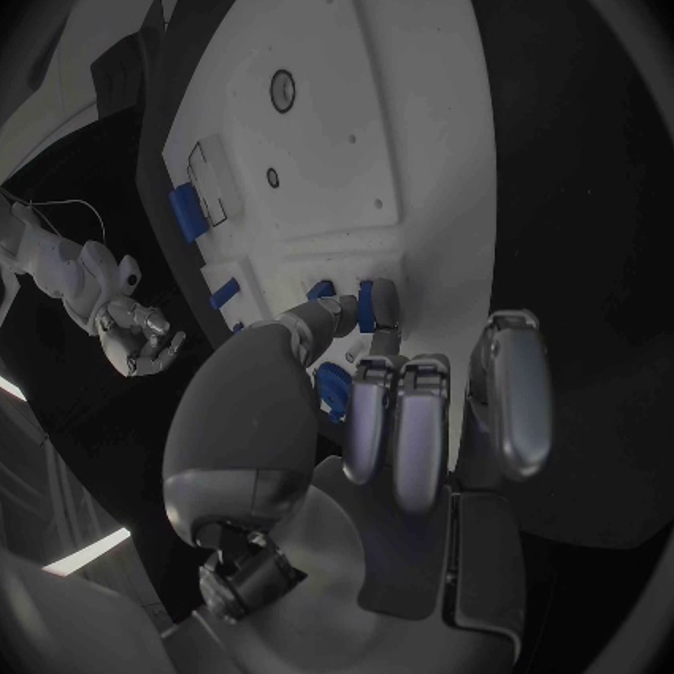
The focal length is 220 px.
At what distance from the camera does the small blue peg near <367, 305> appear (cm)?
Estimated at 13.0 cm.
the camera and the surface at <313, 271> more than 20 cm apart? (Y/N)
N
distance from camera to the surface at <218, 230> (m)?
The surface at <218, 230> sits about 0.246 m away.
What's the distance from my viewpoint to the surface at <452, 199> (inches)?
Maybe 3.6 in.
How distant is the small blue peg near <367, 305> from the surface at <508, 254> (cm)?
Approximately 8.5 cm.
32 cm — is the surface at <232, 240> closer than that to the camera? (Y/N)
Y
